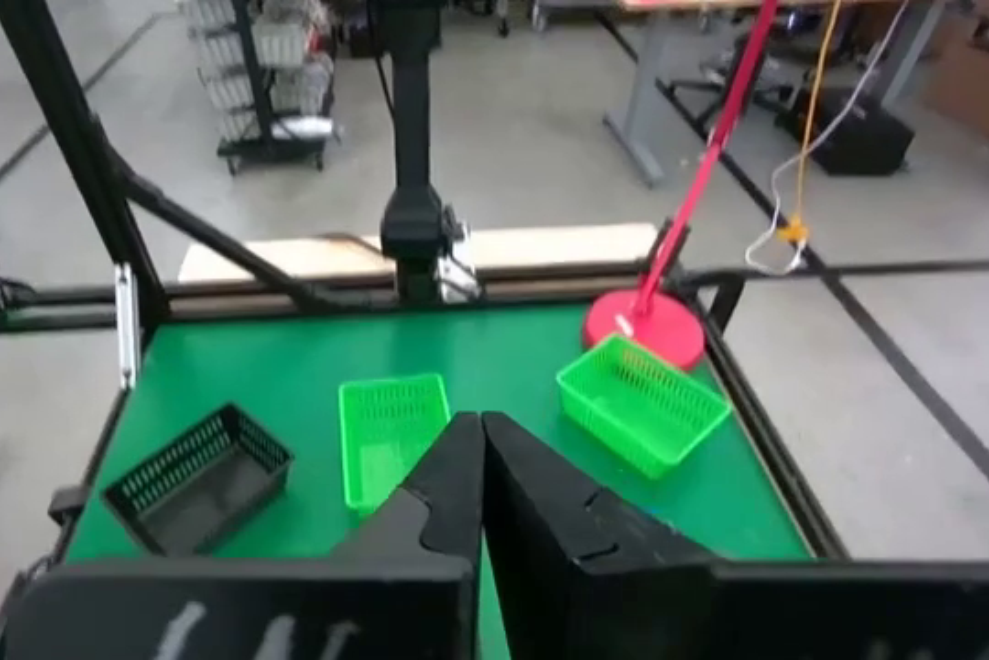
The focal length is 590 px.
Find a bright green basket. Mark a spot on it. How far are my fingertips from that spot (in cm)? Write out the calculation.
Where the fingertips would meet: at (477, 435), depth ≈ 10.9 cm
Bright green basket: at (640, 404), depth ≈ 68.8 cm
Forward = object depth - fingertip depth = 68.8 - 10.9 = 57.9 cm
Right of the fingertips ≈ 24.6 cm
Down from the fingertips ≈ 6.2 cm
Distance = sqrt(forward^2 + right^2 + down^2) = sqrt(57.9^2 + 24.6^2 + 6.2^2) = 63.2 cm
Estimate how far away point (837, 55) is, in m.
3.553
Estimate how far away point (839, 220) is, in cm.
245.9
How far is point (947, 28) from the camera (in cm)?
305.5
